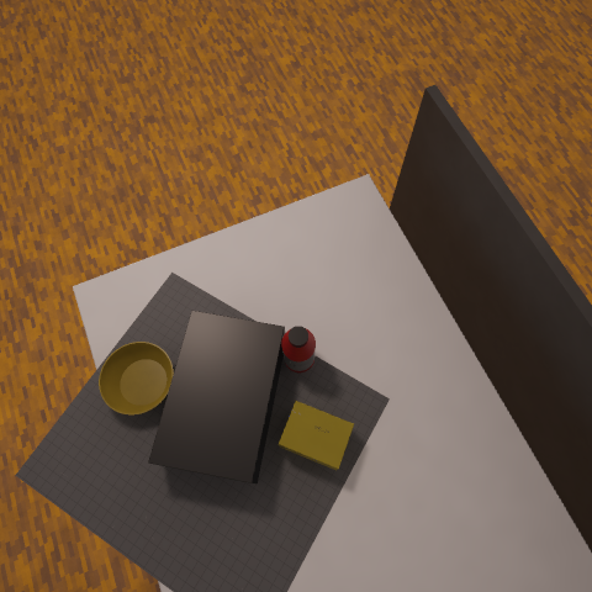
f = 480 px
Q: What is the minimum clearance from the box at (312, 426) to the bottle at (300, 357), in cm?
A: 5.6 cm
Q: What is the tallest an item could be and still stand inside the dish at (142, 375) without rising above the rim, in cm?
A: 3.8 cm
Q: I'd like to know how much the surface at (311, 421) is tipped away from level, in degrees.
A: 0 deg
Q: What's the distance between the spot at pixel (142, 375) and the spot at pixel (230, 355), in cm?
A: 17.9 cm
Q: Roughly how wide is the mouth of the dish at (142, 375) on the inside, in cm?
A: 11.6 cm
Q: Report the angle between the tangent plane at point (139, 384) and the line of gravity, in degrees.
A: 90 deg
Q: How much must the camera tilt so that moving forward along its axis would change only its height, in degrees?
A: 22 deg
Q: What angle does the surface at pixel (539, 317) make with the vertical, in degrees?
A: 0 deg
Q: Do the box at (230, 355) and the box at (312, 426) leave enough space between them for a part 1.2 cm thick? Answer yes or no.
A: Yes
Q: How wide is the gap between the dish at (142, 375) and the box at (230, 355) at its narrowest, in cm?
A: 1.1 cm
